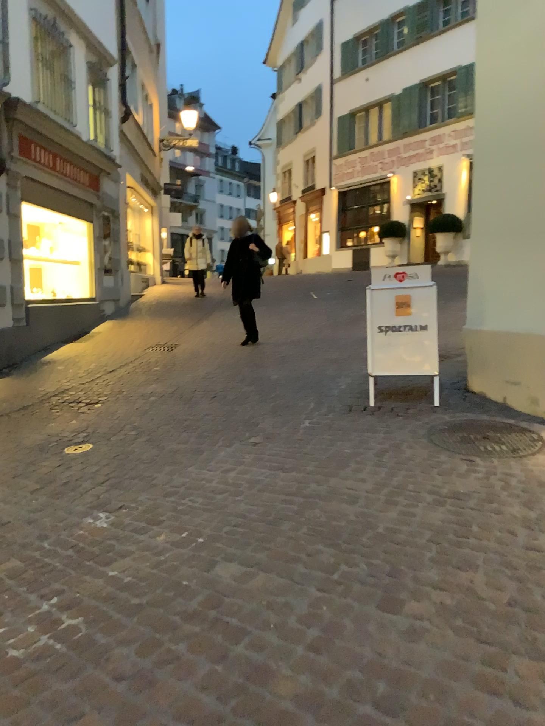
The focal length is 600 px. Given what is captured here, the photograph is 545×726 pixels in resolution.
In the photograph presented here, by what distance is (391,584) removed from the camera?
2.29 meters

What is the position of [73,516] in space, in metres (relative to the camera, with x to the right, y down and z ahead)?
(-1.02, 0.83, 3.10)

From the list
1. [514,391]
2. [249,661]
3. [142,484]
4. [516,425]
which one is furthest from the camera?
[514,391]

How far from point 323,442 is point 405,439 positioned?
53 centimetres

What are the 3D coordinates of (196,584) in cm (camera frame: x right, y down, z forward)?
(-30, 91, 240)

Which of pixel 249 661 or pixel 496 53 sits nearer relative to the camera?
pixel 249 661

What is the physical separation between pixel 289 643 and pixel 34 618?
1.00m

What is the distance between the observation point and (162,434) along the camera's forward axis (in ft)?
14.2

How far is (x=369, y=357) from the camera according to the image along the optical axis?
4750 millimetres

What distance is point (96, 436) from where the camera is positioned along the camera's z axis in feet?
14.3

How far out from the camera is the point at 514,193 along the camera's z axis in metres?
4.46

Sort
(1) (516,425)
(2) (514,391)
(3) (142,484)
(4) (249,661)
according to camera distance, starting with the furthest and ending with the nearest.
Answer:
(2) (514,391) > (1) (516,425) > (3) (142,484) > (4) (249,661)

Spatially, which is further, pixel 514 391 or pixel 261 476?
pixel 514 391

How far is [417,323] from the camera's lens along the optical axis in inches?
186

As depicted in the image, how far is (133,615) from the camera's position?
2.22 meters

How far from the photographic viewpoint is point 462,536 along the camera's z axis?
262 cm

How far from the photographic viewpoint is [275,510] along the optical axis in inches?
118

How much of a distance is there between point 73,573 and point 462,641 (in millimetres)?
1584

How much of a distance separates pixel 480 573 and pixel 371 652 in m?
0.64

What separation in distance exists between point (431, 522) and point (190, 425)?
2.20 meters

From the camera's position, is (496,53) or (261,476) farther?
(496,53)

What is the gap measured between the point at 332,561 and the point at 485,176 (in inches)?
131

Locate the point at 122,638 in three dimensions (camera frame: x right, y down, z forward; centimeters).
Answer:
(-52, 99, 210)
